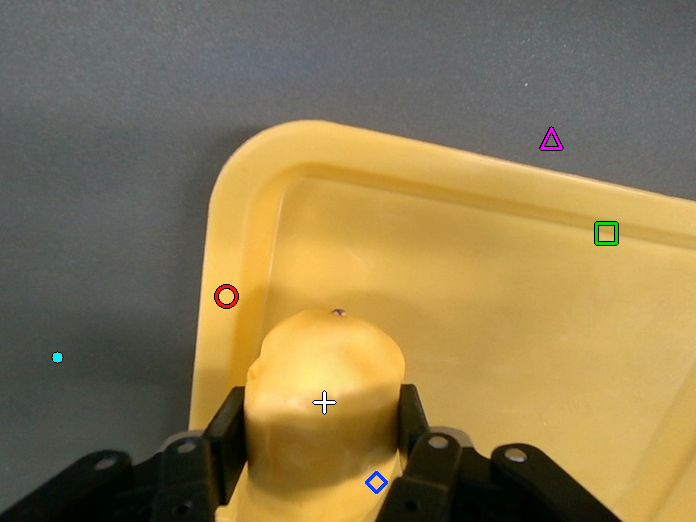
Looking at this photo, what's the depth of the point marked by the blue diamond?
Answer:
146 mm
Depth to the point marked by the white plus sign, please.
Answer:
131 mm
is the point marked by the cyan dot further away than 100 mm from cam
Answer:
Yes
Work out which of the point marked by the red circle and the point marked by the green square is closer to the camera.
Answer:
The point marked by the red circle
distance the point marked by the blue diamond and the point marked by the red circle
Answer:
88 mm
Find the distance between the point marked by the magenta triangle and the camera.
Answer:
183 mm
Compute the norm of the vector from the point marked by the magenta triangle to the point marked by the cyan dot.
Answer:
244 mm
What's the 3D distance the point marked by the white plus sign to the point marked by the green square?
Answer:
153 mm
